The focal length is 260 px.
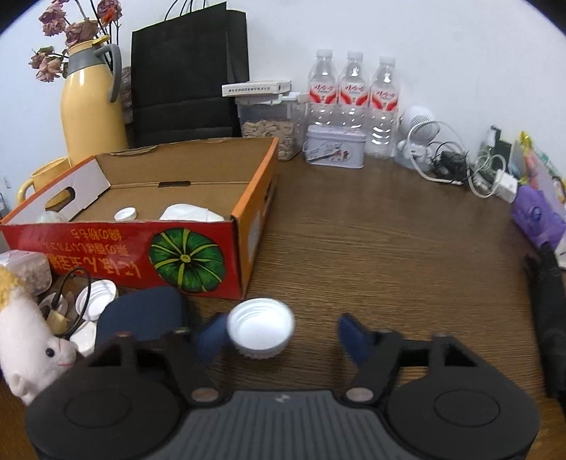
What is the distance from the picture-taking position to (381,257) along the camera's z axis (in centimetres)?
23.7

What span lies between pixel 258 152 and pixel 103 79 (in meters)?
0.369

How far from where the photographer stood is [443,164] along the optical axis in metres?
0.450

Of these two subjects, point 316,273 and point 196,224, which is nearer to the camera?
point 196,224

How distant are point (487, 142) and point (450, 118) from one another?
0.330 ft

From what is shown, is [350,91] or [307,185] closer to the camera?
[307,185]

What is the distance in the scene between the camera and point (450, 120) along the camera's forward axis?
0.437 metres

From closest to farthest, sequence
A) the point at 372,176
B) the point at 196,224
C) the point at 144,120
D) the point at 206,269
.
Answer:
the point at 196,224
the point at 206,269
the point at 372,176
the point at 144,120

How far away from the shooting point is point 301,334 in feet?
0.565

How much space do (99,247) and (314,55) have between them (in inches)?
20.74

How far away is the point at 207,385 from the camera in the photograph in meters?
0.060

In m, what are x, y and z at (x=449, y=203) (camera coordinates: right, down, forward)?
(0.258, -0.079, 0.343)

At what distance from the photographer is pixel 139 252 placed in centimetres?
16.9

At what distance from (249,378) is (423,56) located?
62.1cm

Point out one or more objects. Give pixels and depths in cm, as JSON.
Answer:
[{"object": "red box", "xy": [142, 248], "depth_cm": 16.7}, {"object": "white lid", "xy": [261, 327], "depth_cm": 13.1}]

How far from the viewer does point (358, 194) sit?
34.9 cm

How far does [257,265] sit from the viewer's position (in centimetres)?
22.9

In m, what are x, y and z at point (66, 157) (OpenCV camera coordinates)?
(-0.440, -0.199, 0.371)
